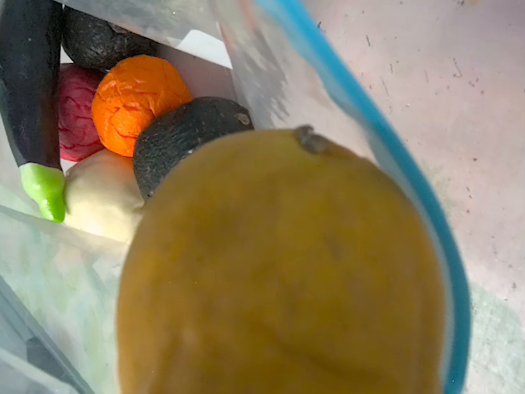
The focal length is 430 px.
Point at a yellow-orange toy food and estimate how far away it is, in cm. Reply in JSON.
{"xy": [142, 89], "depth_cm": 25.4}
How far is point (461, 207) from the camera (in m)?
0.189
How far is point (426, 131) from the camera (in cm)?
19.4
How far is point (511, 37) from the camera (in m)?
0.169
